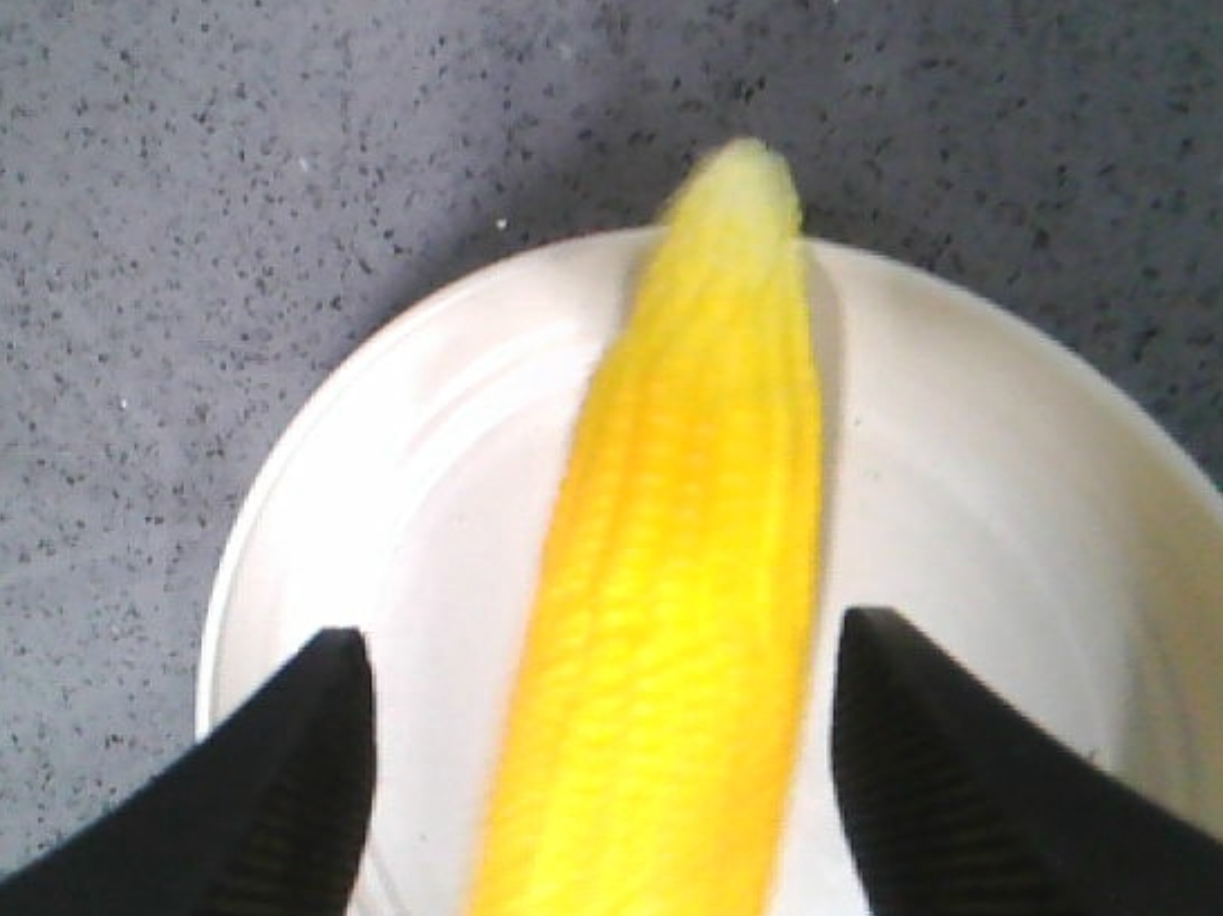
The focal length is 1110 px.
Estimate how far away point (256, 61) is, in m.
0.22
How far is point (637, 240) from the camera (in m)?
0.17
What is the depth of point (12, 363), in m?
0.25
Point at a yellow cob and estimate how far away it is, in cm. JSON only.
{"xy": [655, 717], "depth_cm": 14.9}
